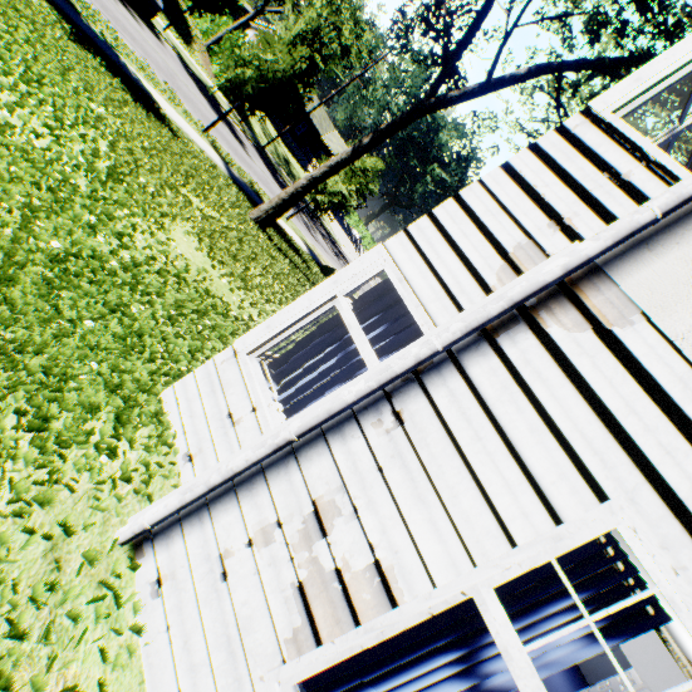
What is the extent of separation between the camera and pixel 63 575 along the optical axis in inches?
95.3

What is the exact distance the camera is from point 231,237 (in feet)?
33.2

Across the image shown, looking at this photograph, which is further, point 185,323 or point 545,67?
point 545,67

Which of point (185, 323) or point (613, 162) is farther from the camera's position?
point (185, 323)

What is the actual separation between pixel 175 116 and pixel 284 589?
17495 millimetres

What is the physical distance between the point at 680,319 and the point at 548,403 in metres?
0.76

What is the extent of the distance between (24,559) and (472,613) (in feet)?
8.05

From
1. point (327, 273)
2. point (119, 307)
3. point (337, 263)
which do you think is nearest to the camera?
point (119, 307)

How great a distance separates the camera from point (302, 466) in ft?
8.29

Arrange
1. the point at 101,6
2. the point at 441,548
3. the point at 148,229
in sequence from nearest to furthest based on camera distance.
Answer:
1. the point at 441,548
2. the point at 148,229
3. the point at 101,6

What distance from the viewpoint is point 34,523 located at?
2429mm

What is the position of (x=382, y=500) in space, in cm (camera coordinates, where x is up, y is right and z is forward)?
(-85, 21, 228)

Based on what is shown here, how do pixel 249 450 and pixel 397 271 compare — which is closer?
pixel 249 450

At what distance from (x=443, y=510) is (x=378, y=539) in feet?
1.30

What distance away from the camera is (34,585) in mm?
2229

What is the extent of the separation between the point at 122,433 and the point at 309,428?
177cm

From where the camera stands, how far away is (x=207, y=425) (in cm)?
358

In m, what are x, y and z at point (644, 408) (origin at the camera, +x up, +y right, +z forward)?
(-0.30, 1.44, 1.89)

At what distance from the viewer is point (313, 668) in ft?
7.31

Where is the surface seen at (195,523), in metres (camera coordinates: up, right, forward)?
(-1.14, -0.98, 2.72)

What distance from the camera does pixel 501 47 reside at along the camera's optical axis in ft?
37.7

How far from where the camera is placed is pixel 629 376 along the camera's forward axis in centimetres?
195

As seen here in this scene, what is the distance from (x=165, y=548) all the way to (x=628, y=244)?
338cm
